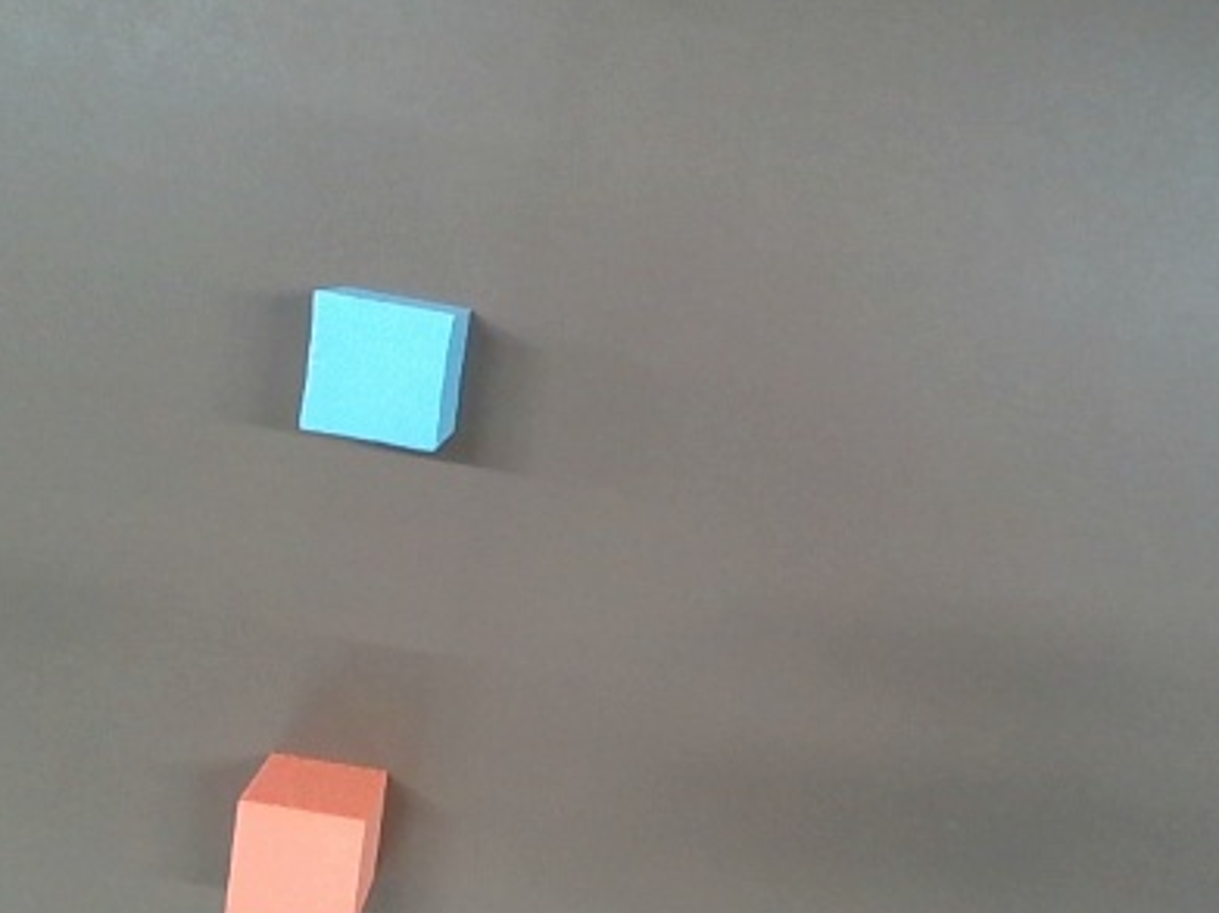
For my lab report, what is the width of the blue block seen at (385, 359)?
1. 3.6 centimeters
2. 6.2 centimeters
2. 6.2 centimeters

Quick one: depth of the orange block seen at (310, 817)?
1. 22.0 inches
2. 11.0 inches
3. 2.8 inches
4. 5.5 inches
1. 22.0 inches

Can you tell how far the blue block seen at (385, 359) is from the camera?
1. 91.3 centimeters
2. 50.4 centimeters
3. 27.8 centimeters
2. 50.4 centimeters

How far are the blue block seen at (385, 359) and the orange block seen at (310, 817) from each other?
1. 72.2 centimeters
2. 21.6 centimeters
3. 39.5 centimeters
2. 21.6 centimeters

